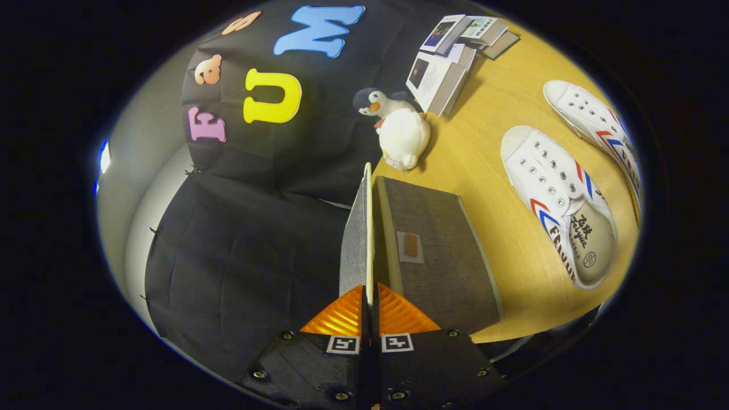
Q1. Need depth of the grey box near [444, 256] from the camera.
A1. 20.6 cm

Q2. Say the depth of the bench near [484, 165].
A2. 27.6 cm

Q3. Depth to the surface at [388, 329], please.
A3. 8.3 cm

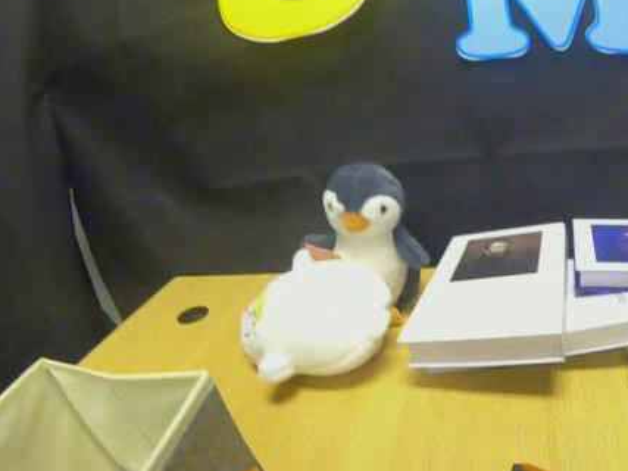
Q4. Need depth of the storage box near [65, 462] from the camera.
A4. 35.9 cm

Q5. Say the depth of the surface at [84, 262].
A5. 109.4 cm

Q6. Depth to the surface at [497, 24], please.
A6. 64.4 cm

